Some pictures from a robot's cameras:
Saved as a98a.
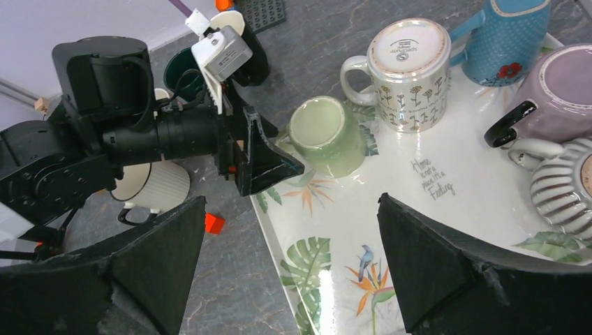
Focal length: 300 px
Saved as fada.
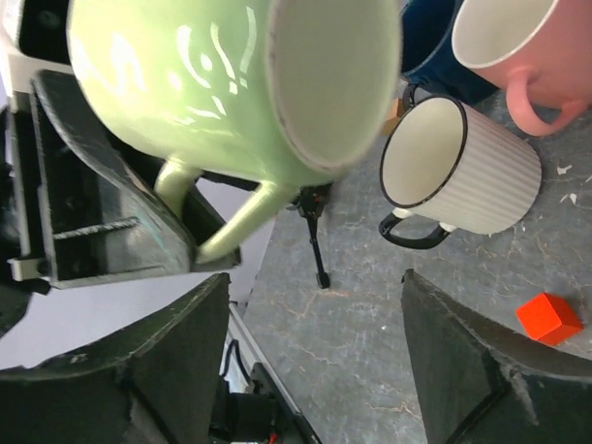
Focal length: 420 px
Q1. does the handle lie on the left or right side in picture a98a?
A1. Right

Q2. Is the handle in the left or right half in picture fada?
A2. Right

